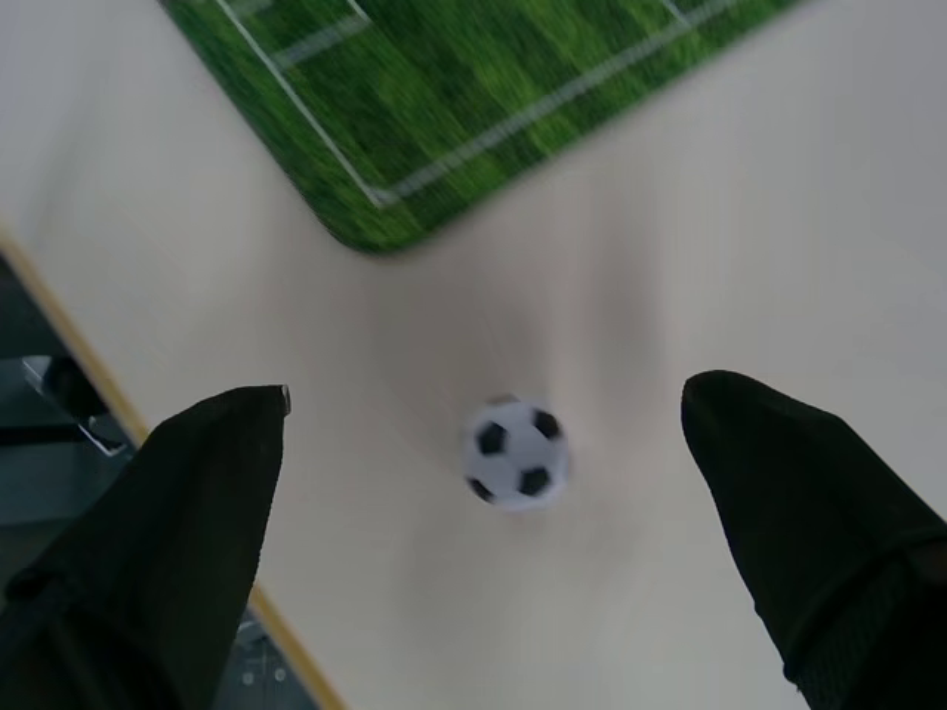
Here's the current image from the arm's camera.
sensor-to-ball distance (metres):
0.126
the ball measured width (metres):
0.023
